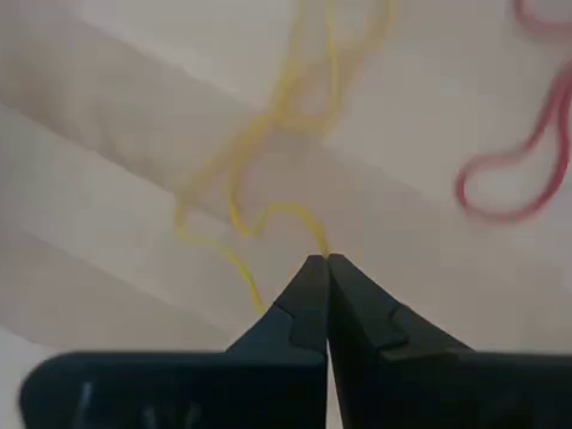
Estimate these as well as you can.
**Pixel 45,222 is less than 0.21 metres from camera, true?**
yes

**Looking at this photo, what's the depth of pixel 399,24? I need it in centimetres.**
15 centimetres

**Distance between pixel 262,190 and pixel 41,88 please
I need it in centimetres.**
10 centimetres

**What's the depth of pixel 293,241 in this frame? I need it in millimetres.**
166 millimetres

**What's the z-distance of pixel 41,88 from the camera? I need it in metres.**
0.16 metres

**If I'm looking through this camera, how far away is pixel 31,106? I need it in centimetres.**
16 centimetres

